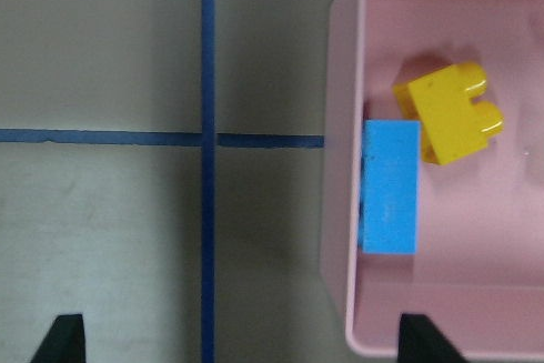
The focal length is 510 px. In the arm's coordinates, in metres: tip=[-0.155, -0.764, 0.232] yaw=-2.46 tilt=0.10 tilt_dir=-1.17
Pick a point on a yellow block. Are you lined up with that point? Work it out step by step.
Yellow block: pixel (460, 125)
Spot straight below the gripper: (214, 206)
Gap right in the image ≈ 0.175 m
Gap up in the image ≈ 0.059 m
Image right, in the arm's axes = (cos(yaw), sin(yaw)) = (cos(-2.46), sin(-2.46)) = (-0.777, -0.630)
Image up, in the arm's axes = (-sin(yaw), cos(yaw)) = (0.630, -0.777)
Move = gap right × image right + gap up × image up = 0.175 × (-0.777, -0.630) + 0.059 × (0.630, -0.777) = (-0.099, -0.156) m
Goal = tip + move = (-0.155, -0.764) + (-0.099, -0.156) = (-0.254, -0.920) m
Length of the move = √((-0.099)² + (-0.156)²) = 0.185 m
Lined up (within 0.02 m)? 0.185 ≥ 0.02, so no
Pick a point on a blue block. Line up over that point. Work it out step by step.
Blue block: pixel (391, 140)
Spot straight below the gripper: (214, 206)
Gap right in the image ≈ 0.125 m
Gap up in the image ≈ 0.049 m
Image right, in the arm's axes = (cos(yaw), sin(yaw)) = (cos(-2.46), sin(-2.46)) = (-0.777, -0.630)
Image up, in the arm's axes = (-sin(yaw), cos(yaw)) = (0.630, -0.777)
Move = gap right × image right + gap up × image up = 0.125 × (-0.777, -0.630) + 0.049 × (0.630, -0.777) = (-0.066, -0.117) m
Goal = tip + move = (-0.155, -0.764) + (-0.066, -0.117) = (-0.221, -0.881) m
Length of the move = √((-0.066)² + (-0.117)²) = 0.134 m
Lined up already (within 0.02 m)? 0.134 ≥ 0.02, so no
